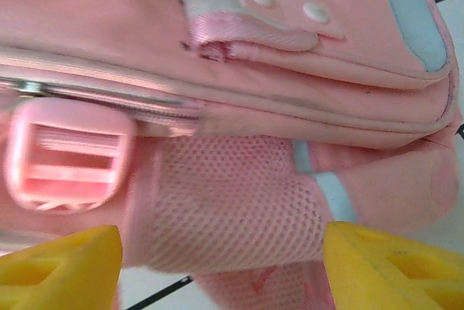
**What distance is the pink buckle from the camera at? I need it in inches.**
3.8

**In image space from the wrist cam, does the gripper go up or down toward the pink buckle?**
up

**Sideways move to line up with the pink buckle, please. I need it in inches. Use signs: + is left.**
1.9

